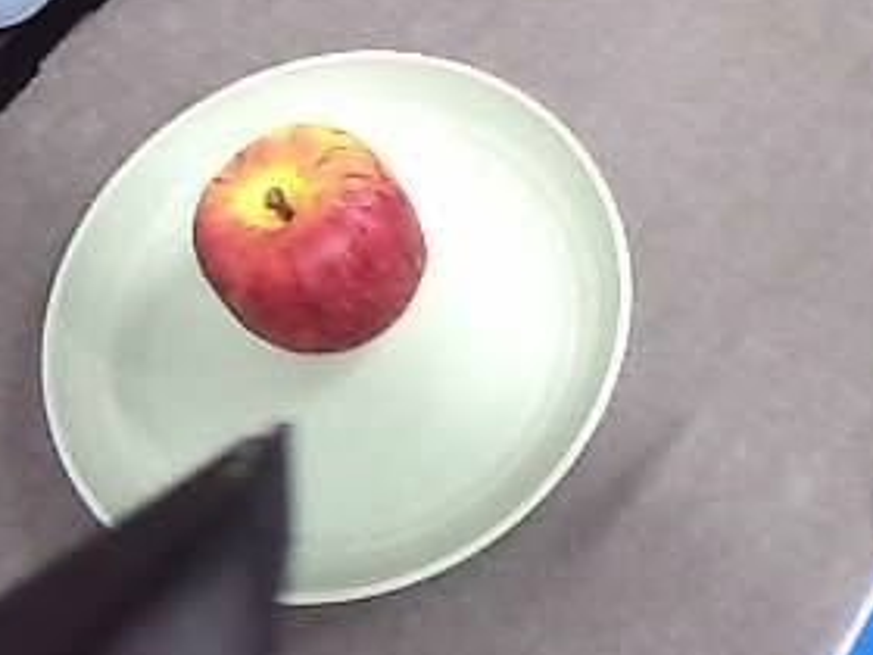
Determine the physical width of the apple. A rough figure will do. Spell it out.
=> seven centimetres
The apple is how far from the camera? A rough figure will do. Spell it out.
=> forty-five centimetres
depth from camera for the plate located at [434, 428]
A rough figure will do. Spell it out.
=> forty-eight centimetres
